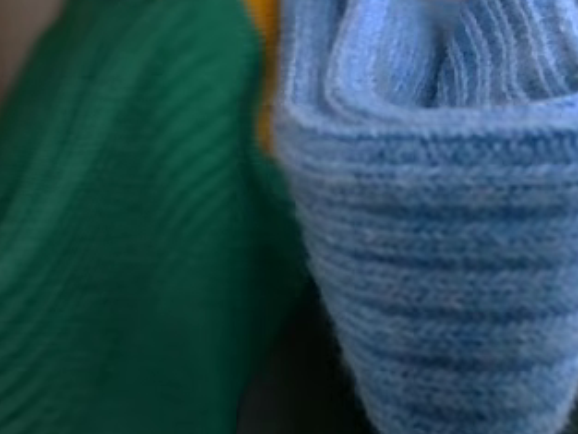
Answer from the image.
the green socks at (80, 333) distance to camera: 3 inches.
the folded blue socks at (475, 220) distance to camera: 2 inches.
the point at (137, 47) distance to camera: 3 inches.
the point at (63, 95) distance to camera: 3 inches.
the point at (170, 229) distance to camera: 4 inches.
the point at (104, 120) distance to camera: 3 inches.
